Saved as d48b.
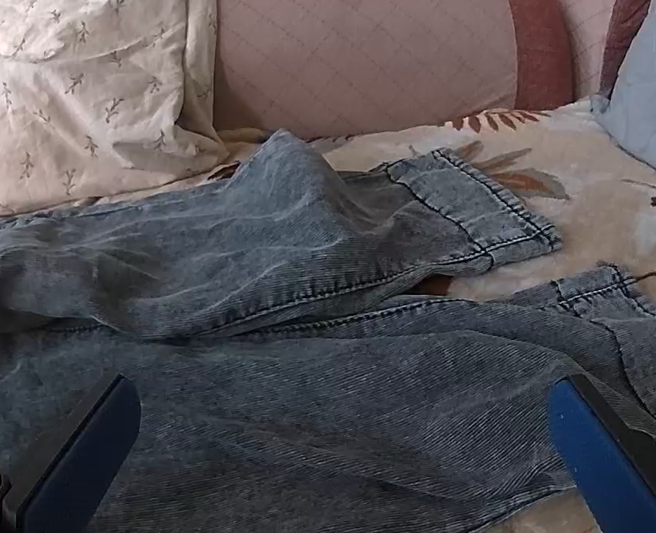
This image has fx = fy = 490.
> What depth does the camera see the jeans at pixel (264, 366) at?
Approx. 24.0 centimetres.
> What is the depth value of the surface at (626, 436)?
Approx. 7.8 centimetres.
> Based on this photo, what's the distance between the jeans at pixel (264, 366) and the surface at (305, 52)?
Approx. 36.2 centimetres.
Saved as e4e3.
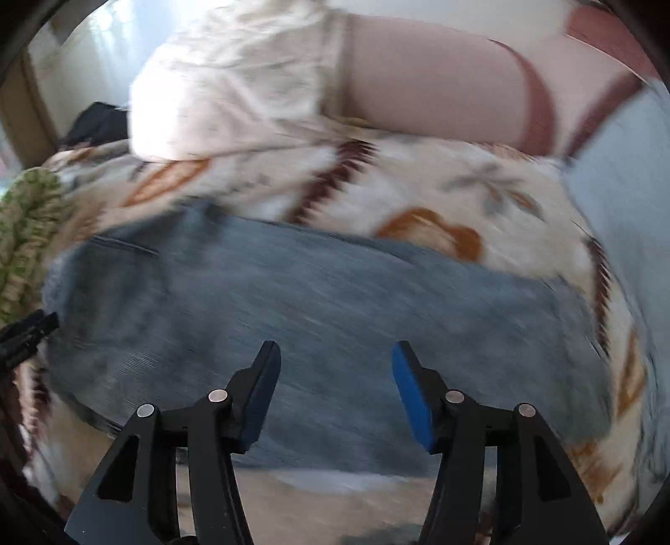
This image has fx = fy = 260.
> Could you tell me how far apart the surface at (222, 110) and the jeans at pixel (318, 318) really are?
Approx. 32.0 centimetres.
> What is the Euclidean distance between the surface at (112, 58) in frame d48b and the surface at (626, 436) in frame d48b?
Approx. 47.9 centimetres.
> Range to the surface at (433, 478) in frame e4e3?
Approx. 13.3 centimetres.
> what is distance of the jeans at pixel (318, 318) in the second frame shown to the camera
Approx. 18.4 centimetres.
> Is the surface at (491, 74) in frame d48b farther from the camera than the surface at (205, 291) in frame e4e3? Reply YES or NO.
YES.
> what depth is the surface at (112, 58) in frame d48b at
Approx. 40.8 centimetres.
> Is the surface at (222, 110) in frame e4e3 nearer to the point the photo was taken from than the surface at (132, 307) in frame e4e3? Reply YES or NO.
NO.
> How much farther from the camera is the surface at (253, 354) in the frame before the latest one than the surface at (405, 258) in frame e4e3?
4.4 centimetres.
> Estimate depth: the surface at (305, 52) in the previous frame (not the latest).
Approx. 48.0 centimetres.
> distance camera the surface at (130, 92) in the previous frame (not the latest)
Approx. 39.9 centimetres.
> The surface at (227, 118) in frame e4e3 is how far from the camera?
Approx. 29.1 centimetres.
